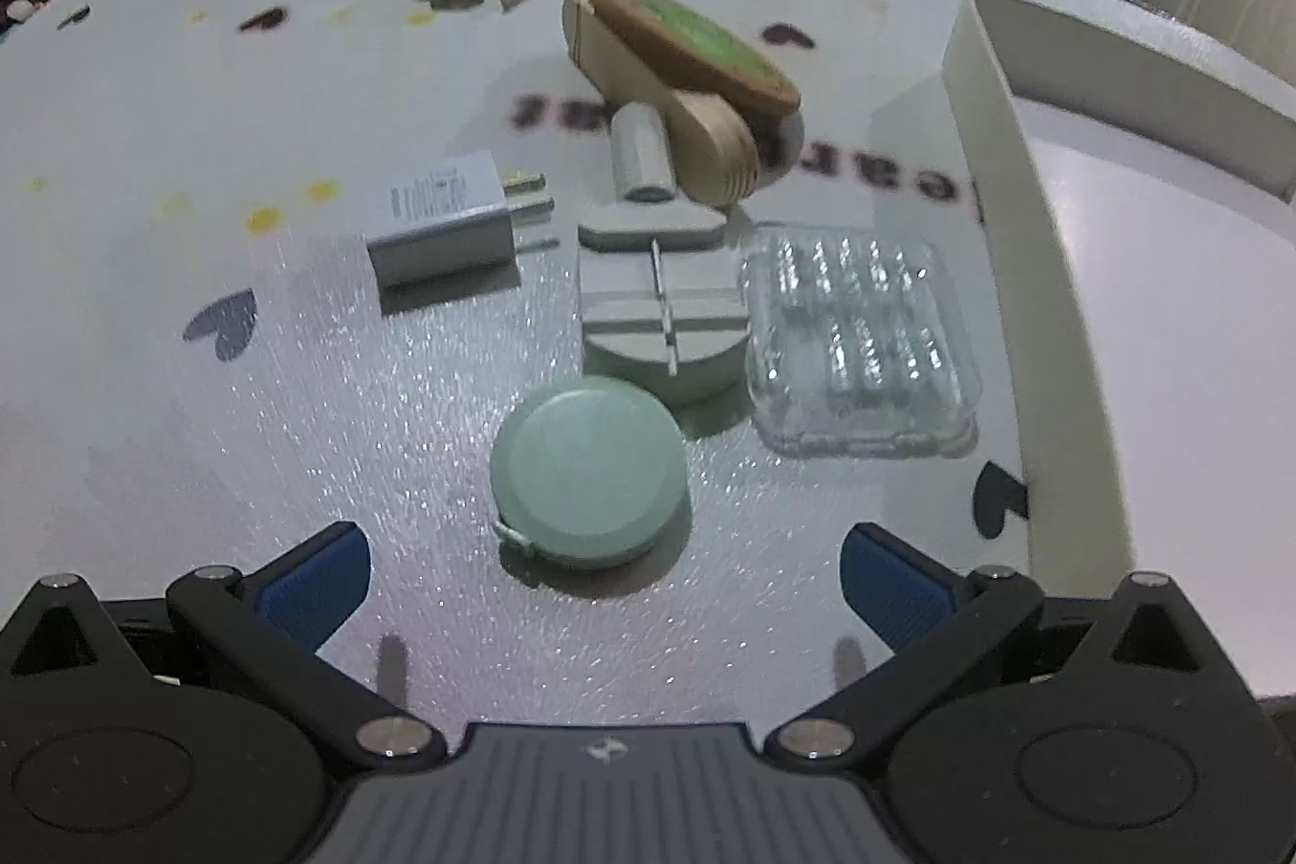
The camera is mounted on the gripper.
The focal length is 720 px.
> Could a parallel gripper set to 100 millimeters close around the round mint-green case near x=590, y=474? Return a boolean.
True
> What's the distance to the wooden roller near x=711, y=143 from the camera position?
228 millimeters.
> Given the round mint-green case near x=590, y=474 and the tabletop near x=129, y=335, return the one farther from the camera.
The tabletop.
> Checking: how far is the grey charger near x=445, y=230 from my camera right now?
218 millimeters.
